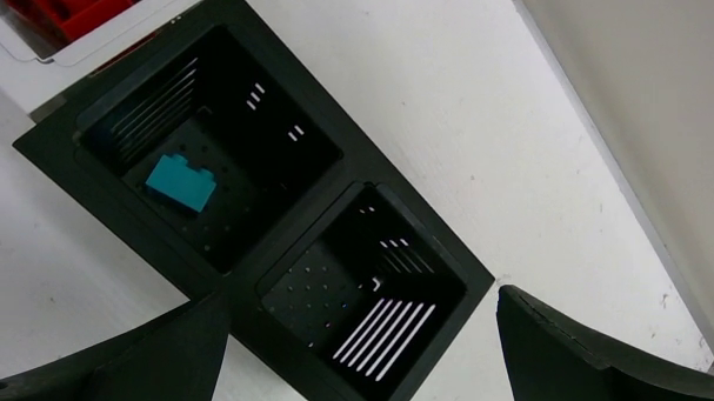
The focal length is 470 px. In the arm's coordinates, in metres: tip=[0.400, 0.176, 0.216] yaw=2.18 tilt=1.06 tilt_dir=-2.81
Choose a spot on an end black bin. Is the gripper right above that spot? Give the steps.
End black bin: at (351, 287)
Where the gripper would land: (259, 297)
Error right in the picture ≈ 0.064 m
Error up in the picture ≈ 0.006 m
Picture right, in the arm's axes = (cos(yaw), sin(yaw)) = (cos(2.18), sin(2.18)) = (-0.572, 0.820)
Picture up, in the arm's axes = (-sin(yaw), cos(yaw)) = (-0.820, -0.572)
Move = error right × picture right + error up × picture up = 0.064 × (-0.572, 0.820) + 0.006 × (-0.820, -0.572) = (-0.042, 0.049) m
Goal = tip + move = (0.400, 0.176) + (-0.042, 0.049) = (0.358, 0.225) m
Distance to move = √((-0.042)² + 0.049²) = 0.065 m
Lined up (within 0.02 m)? 0.065 ≥ 0.02, so no
